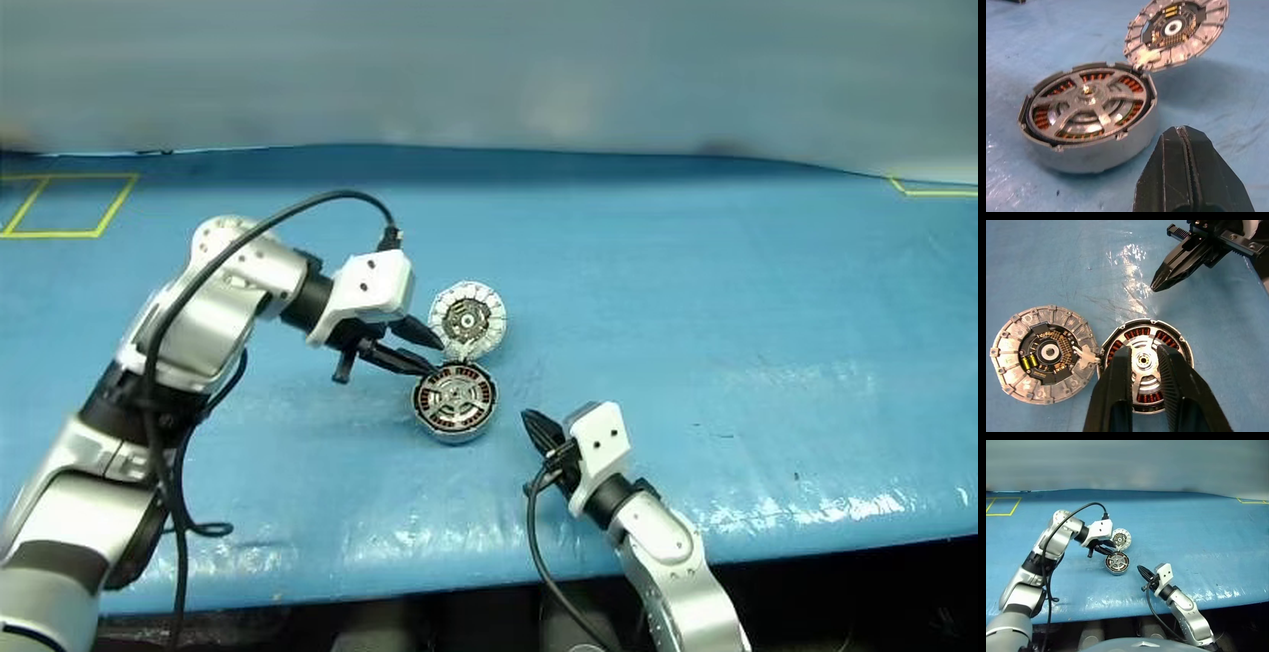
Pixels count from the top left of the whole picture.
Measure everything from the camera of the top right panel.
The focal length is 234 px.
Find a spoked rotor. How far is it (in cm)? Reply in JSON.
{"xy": [1087, 105], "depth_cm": 16.2}
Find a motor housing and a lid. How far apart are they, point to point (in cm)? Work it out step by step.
Motor housing: pixel (1102, 151), depth ≈ 14.0 cm
Lid: pixel (1176, 25), depth ≈ 19.6 cm
Offset in the image plane ≈ 10.9 cm
Depth offset = 19.6 - 14.0 = 5.6 cm
Distance = √(offset in the image plane² + depth offset²) = √(10.9² + 5.6²) = 12.3 cm
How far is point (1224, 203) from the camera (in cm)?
6.0
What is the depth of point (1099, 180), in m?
0.152
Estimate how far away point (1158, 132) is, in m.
0.181
